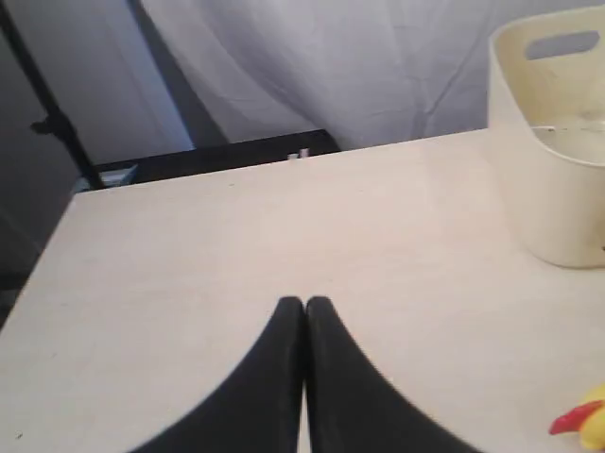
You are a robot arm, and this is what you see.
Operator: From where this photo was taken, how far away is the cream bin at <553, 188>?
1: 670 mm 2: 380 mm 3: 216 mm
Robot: 2
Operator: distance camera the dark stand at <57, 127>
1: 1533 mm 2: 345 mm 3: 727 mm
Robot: 3
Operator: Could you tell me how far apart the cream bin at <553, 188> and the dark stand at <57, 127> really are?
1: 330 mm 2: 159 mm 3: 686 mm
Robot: 3
